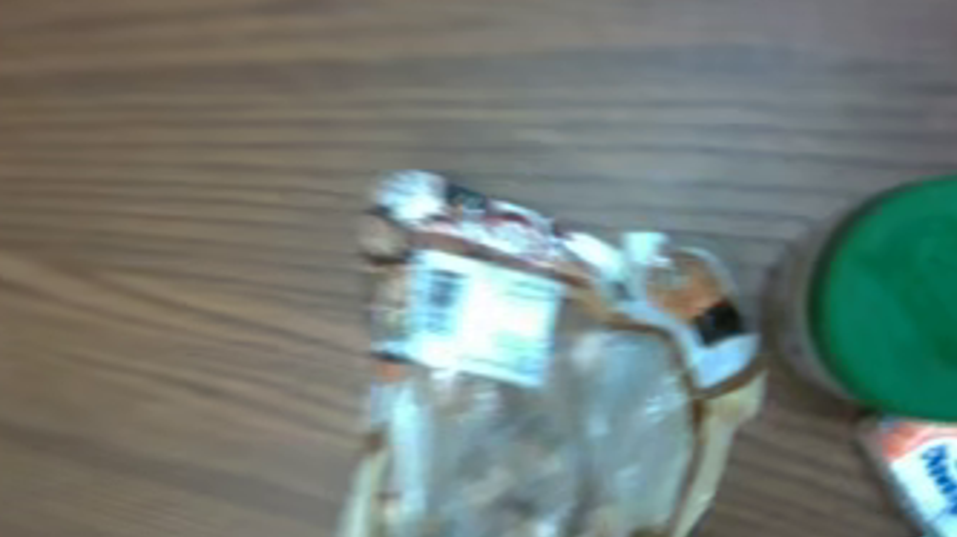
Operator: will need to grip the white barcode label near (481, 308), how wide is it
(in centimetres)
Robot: approx. 5.0 centimetres
